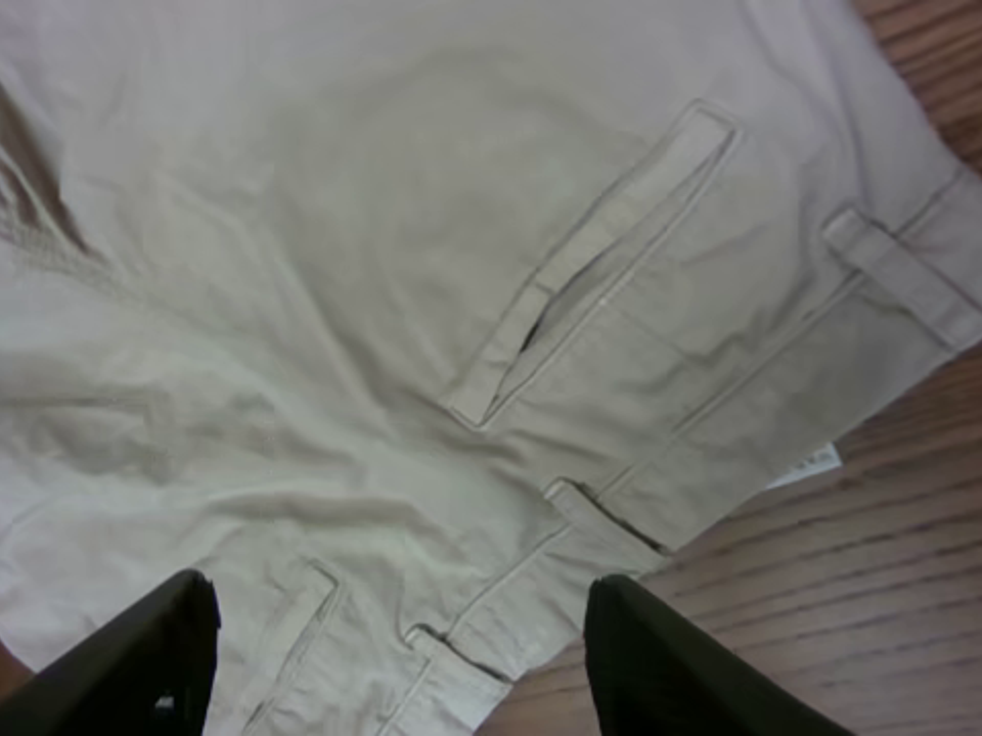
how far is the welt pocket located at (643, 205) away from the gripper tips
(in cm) The straight-line distance between the gripper tips and the welt pocket located at (643, 205) is 19.9 centimetres.
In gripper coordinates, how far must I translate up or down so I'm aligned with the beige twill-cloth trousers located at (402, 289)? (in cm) For the arm to point straight at the beige twill-cloth trousers located at (402, 289), its up/down shift in gripper coordinates is 2.0 centimetres down.
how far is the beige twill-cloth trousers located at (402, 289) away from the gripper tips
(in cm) The straight-line distance between the gripper tips and the beige twill-cloth trousers is 21.1 centimetres.
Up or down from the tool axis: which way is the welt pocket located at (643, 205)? To aim directly at the welt pocket located at (643, 205), the end effector must shift, in its own frame, up.
